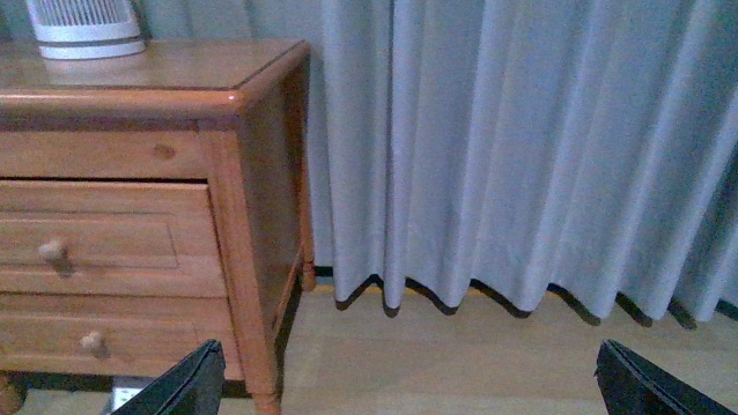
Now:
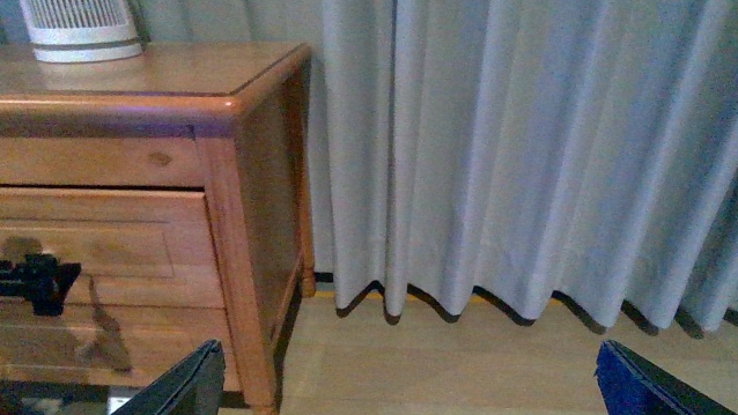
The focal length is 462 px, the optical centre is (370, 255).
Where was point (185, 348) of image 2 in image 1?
[189, 338]
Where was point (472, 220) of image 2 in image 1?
[469, 213]
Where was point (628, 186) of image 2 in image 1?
[622, 180]
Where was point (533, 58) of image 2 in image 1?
[528, 54]
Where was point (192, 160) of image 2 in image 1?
[196, 152]
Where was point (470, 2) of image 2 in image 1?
[465, 0]
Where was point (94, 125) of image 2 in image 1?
[100, 119]
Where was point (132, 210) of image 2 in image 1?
[137, 202]
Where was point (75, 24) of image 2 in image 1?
[80, 22]
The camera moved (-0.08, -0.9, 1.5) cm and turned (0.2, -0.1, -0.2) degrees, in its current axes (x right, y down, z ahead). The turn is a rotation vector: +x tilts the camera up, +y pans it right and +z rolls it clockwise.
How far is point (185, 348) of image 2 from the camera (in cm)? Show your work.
Match in image 1: (189, 338)
Lens distortion: small
Without the rotation = (189, 338) rotated by (-0.2, 0.1, 0.2) degrees = (190, 339)
Disparity in y = 339 - 348 = -9 px, too small to triangulate
Depth by eye ≈ 57.4 cm
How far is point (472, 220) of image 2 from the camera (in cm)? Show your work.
Match in image 1: (469, 213)
Lens distortion: small
Without the rotation = (469, 213) rotated by (-0.2, 0.1, 0.2) degrees = (470, 215)
Disparity in y = 215 - 220 = -5 px, too small to triangulate
Depth by eye ≈ 80.8 cm
